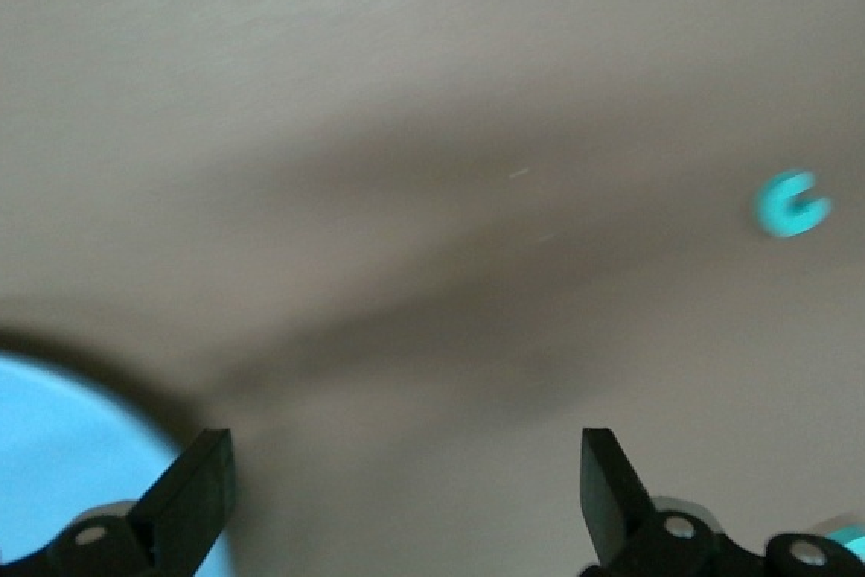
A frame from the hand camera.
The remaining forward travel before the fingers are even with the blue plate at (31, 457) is 6.0 cm.
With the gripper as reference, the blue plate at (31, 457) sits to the left.
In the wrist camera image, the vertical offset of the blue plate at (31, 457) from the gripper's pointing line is 3.6 cm down.
